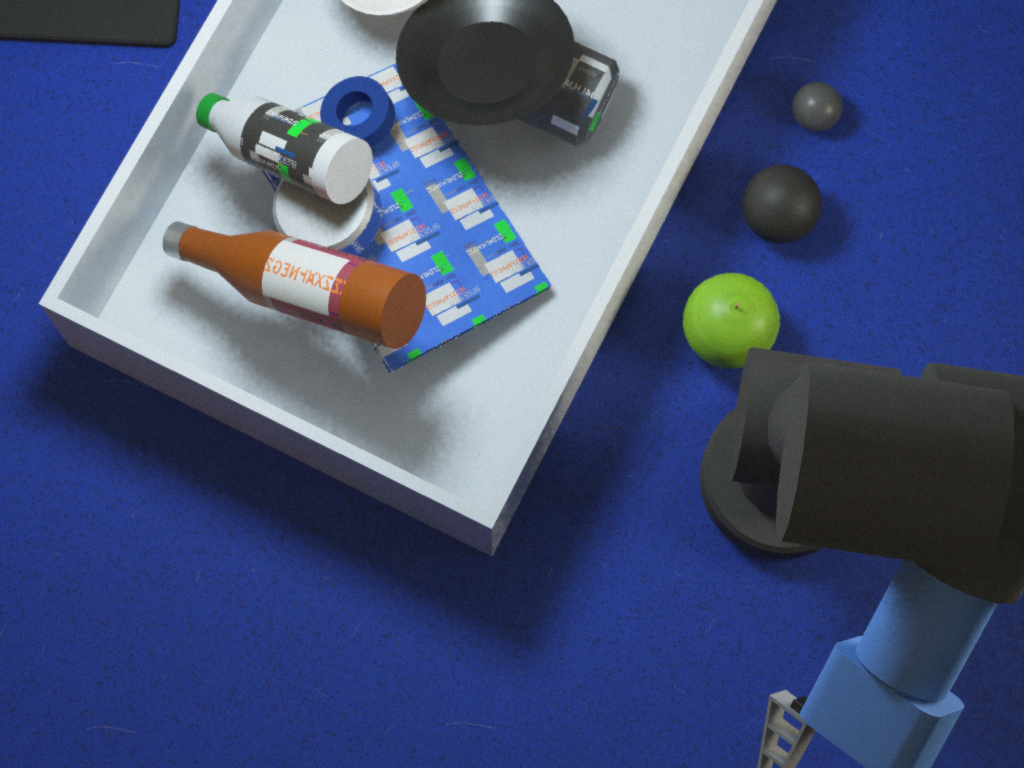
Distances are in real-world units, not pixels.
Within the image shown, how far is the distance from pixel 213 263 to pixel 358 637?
32.5cm

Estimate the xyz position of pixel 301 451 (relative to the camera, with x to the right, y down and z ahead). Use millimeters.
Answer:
(-171, 55, 1659)

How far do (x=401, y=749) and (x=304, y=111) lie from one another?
53.7 cm

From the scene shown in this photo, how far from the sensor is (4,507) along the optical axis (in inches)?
66.60

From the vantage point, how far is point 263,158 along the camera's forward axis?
63.86 inches

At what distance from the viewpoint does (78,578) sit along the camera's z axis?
1.68 meters

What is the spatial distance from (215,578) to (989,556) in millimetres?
769

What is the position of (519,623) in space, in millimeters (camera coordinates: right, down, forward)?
(6, 196, 1670)

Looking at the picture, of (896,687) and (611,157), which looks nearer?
(896,687)

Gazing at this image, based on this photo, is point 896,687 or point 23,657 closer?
point 896,687

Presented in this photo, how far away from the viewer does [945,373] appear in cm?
115.0

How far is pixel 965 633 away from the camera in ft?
3.87

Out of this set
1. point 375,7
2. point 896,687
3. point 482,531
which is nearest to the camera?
point 896,687

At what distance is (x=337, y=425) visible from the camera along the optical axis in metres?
1.71

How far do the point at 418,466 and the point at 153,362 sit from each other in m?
0.24

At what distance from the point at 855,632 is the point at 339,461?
443mm

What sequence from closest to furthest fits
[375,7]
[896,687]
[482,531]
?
[896,687], [482,531], [375,7]

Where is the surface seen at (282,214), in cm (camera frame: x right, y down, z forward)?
(-18.5, -13.7, 165.3)

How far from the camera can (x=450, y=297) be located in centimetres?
169.8

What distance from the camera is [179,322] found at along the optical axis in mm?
1731

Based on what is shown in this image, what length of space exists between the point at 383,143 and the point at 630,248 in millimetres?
248

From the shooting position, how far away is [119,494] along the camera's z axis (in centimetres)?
169.5

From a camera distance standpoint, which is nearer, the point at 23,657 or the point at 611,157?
the point at 23,657
